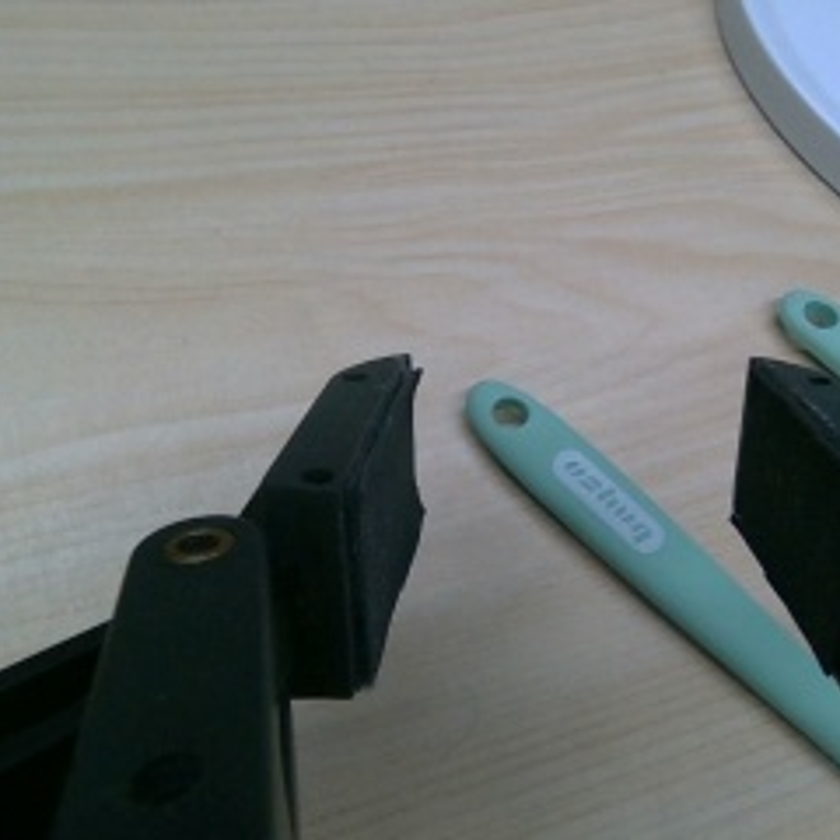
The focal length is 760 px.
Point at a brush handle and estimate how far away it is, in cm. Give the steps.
Pixel: (551, 460)
Edges: (691, 635), (738, 583)
Span in the image = √((738 − 691)² + (635 − 583)²) = 70 px
Actual span ≈ 1.3 cm
Distance = focal length × actual span / span in the image = 760 × 1.3 / 70 = 14.1 cm
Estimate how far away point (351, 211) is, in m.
0.170
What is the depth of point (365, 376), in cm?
10.0
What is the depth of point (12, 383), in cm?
13.6
